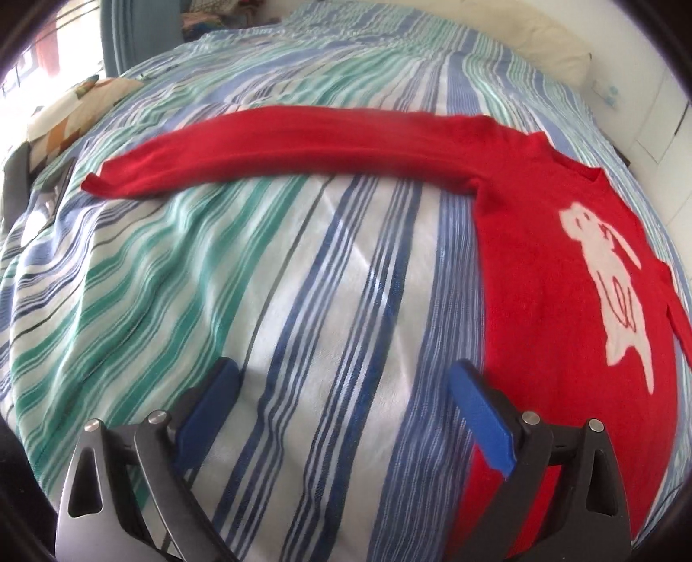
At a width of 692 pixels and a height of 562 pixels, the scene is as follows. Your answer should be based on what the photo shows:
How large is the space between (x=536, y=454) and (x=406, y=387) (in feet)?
0.203

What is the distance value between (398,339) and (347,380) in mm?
29

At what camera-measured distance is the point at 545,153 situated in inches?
9.25

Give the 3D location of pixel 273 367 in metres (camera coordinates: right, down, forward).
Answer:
(-0.027, 0.032, 0.100)

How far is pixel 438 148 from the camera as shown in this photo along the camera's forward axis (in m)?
0.192

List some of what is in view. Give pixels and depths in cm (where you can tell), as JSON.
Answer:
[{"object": "striped bedspread", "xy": [302, 282], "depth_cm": 12.1}, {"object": "patterned pillow", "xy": [72, 111]}, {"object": "small red sweater", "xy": [541, 276], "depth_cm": 13.7}]

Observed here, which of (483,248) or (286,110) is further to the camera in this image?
(286,110)

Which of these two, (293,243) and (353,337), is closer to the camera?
(353,337)

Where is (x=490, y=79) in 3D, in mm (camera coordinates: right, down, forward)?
(449, -628, 527)

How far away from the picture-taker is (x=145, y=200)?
14.5cm

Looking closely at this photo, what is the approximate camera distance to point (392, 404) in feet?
0.322

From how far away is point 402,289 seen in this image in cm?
12.5

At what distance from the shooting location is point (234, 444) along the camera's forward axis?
8.1cm

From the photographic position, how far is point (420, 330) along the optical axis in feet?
0.380

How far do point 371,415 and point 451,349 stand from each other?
0.156 feet

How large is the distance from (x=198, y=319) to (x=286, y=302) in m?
0.041

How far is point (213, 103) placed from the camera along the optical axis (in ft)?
0.745
